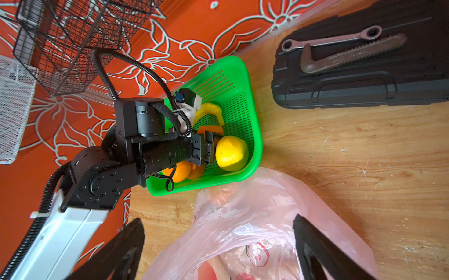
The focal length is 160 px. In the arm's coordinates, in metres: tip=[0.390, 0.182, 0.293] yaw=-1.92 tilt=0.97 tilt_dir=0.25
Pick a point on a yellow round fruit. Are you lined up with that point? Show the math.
Yellow round fruit: at (231, 153)
Spot straight below the gripper: (296, 200)
Error right in the image ≈ -0.121 m
Error up in the image ≈ 0.081 m
Image right, in the arm's axes = (cos(yaw), sin(yaw)) = (cos(-1.92), sin(-1.92)) = (-0.342, -0.940)
Image up, in the arm's axes = (-sin(yaw), cos(yaw)) = (0.940, -0.342)
Move = error right * image right + error up * image up = -0.121 * (-0.342, -0.940) + 0.081 * (0.940, -0.342) = (0.118, 0.086) m
Target = tip + move = (0.390, 0.182) + (0.118, 0.086) = (0.508, 0.268) m
Distance to move = sqrt(0.118^2 + 0.086^2) = 0.146 m
Lined up (within 0.02 m)? 0.146 >= 0.02, so no
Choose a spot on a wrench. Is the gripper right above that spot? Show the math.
Wrench: at (338, 40)
Spot straight below the gripper: (296, 200)
Error right in the image ≈ 0.091 m
Error up in the image ≈ 0.228 m
Image right, in the arm's axes = (cos(yaw), sin(yaw)) = (cos(-1.92), sin(-1.92)) = (-0.342, -0.940)
Image up, in the arm's axes = (-sin(yaw), cos(yaw)) = (0.940, -0.342)
Move = error right * image right + error up * image up = 0.091 * (-0.342, -0.940) + 0.228 * (0.940, -0.342) = (0.183, -0.164) m
Target = tip + move = (0.390, 0.182) + (0.183, -0.164) = (0.573, 0.018) m
Distance to move = sqrt(0.183^2 + (-0.164)^2) = 0.246 m
Lined up (within 0.02 m)? 0.246 >= 0.02, so no
